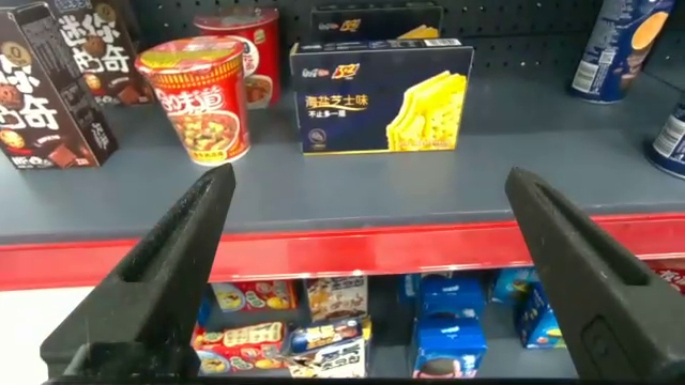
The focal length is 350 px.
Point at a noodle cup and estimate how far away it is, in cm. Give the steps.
Location: (198, 98)
Edges: (188, 38), (196, 163)
Span in pixels = sqrt((196 - 188)**2 + (163 - 38)**2) = 125 px
Real span ~ 11.8 cm
Depth = focal length * real span / span in pixels = 350 * 11.8 / 125 = 33.0 cm
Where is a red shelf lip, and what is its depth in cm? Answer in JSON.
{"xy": [354, 251], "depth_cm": 28.7}
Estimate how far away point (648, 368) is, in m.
0.064
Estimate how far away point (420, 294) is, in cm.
55.2
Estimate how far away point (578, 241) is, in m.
0.087
